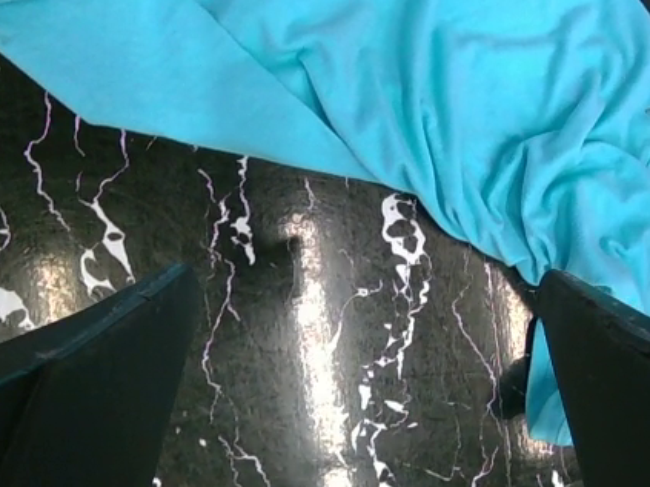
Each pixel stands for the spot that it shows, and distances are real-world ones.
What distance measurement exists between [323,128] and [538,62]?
0.147 m

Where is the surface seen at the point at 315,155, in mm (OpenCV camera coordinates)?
(-5, -48, 329)

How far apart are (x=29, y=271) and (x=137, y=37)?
0.434 ft

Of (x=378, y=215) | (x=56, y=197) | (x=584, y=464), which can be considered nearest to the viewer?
(x=584, y=464)

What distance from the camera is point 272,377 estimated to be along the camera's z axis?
34.4cm

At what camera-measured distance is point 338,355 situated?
35.0 centimetres

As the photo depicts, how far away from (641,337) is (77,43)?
1.002 ft

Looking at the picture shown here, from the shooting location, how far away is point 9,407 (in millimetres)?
79

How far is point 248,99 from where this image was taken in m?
0.319

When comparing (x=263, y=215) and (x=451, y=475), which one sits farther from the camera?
(x=451, y=475)

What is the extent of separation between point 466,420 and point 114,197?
0.242 metres

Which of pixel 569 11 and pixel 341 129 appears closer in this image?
pixel 341 129

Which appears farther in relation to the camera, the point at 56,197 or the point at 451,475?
the point at 451,475

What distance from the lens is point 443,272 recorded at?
360mm

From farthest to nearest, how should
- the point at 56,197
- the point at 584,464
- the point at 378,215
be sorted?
1. the point at 378,215
2. the point at 56,197
3. the point at 584,464

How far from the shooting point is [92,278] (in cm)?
32.4

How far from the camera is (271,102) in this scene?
31.9 cm

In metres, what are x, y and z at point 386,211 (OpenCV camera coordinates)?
(0.037, -0.019, 0.352)

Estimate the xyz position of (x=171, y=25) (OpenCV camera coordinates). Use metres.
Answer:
(-0.081, -0.116, 0.318)

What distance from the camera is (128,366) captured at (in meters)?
0.114

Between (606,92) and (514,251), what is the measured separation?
0.118m

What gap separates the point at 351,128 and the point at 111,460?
23.9cm

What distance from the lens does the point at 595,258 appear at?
327 millimetres
